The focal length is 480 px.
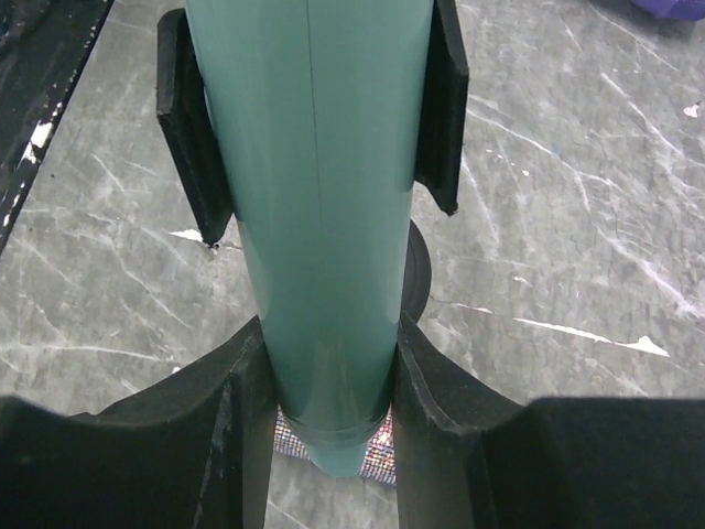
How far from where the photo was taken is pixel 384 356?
0.372ft

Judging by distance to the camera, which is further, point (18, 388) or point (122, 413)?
point (18, 388)

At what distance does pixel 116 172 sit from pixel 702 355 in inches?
15.83

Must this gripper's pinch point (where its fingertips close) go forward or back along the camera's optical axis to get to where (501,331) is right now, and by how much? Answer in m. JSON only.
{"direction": "forward", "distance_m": 0.153}

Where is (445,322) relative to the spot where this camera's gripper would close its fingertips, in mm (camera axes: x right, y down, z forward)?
(64, 19, 154)

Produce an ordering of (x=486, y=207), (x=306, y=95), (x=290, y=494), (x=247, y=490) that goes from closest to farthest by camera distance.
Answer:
(x=306, y=95) < (x=247, y=490) < (x=290, y=494) < (x=486, y=207)

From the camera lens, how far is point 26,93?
33.1 cm

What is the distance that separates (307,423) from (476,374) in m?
0.195

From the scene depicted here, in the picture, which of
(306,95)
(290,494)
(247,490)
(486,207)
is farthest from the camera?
(486,207)

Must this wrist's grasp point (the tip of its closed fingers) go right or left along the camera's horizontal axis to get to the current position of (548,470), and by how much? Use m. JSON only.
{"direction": "right", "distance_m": 0.019}

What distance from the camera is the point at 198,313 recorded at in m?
0.301

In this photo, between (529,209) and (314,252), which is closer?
(314,252)

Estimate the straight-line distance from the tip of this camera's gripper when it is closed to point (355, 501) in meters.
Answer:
0.175

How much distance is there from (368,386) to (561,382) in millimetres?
224

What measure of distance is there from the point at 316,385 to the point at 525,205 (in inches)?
10.04

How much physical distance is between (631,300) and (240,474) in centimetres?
29.8

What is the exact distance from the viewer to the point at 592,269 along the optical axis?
0.313m

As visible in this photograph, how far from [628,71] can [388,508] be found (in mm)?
346

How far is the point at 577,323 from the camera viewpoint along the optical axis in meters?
0.305

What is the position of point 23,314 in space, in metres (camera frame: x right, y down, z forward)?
(-0.206, 0.031, 0.298)

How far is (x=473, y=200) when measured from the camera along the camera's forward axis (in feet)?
1.059

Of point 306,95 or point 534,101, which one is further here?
point 534,101

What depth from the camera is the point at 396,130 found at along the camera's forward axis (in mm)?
74

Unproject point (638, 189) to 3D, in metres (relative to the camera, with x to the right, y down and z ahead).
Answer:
(0.198, -0.052, 0.328)

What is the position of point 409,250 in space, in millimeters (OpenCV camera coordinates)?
(36, -9, 304)

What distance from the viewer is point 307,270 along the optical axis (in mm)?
88

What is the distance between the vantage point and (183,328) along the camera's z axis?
298mm
